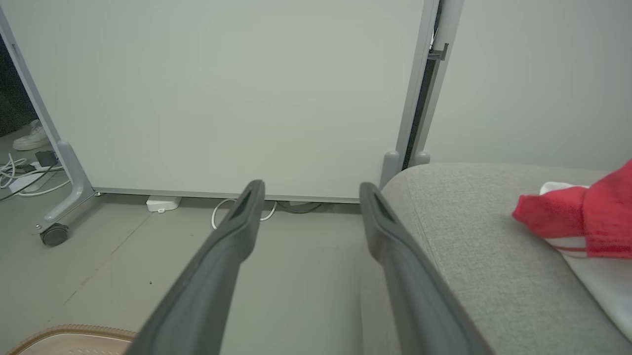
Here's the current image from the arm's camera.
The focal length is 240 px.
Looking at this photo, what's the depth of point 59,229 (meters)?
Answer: 0.660 m from the camera.
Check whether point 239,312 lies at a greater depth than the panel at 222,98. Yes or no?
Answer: No
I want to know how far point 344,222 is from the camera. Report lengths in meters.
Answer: Around 0.770 m.
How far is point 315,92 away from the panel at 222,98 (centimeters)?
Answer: Approximately 23.3 cm.
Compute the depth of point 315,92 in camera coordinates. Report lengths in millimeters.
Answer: Maybe 581 mm.
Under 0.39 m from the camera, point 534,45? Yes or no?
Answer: No
